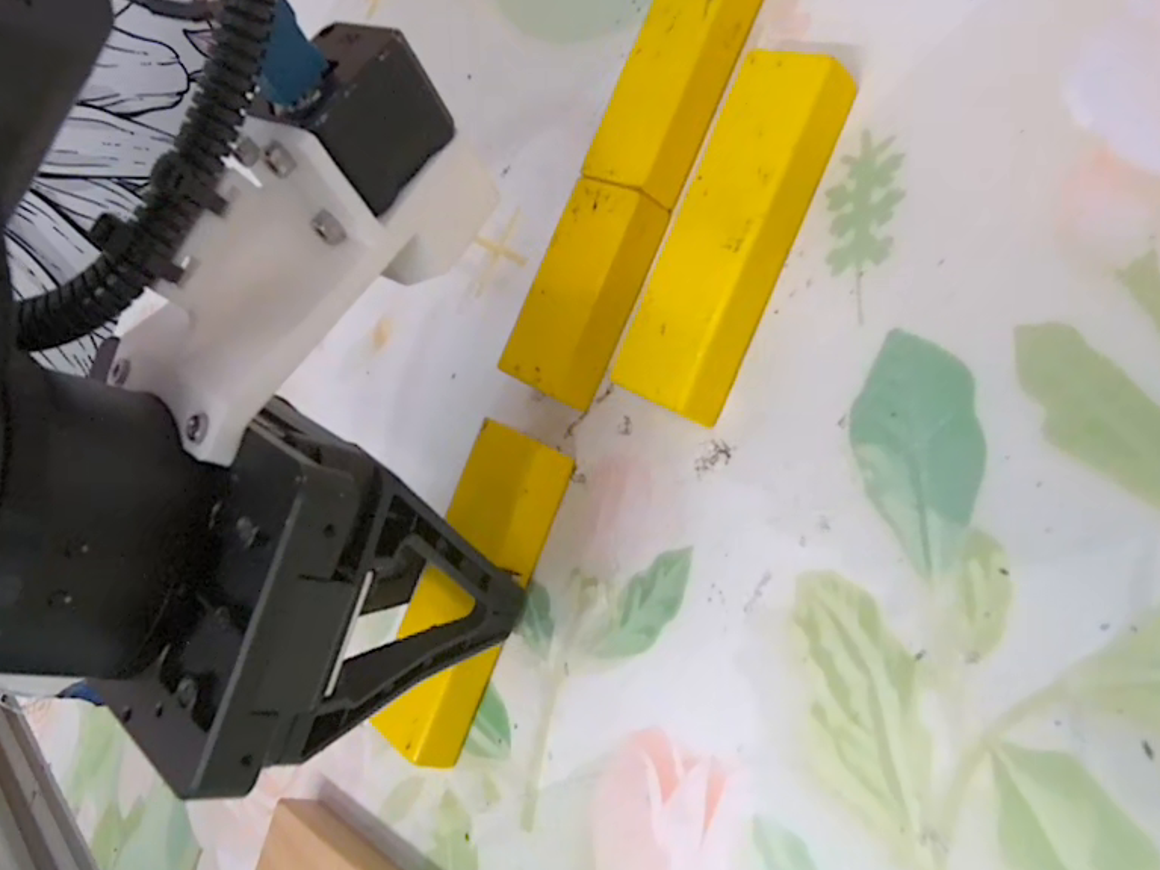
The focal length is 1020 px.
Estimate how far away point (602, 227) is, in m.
0.286
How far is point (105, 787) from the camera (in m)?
0.428
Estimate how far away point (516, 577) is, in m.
0.286
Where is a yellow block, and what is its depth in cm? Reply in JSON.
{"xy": [778, 130], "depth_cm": 25.7}
